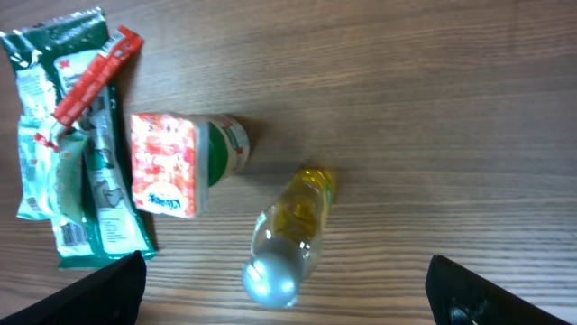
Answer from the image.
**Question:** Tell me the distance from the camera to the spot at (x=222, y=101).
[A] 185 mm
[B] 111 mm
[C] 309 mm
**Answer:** [C] 309 mm

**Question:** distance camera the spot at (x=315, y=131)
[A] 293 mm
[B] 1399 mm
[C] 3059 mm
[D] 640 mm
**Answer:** [A] 293 mm

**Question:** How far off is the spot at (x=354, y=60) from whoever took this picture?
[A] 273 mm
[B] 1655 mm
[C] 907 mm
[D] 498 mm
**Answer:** [A] 273 mm

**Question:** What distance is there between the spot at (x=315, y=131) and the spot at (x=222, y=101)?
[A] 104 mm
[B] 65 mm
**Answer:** [A] 104 mm

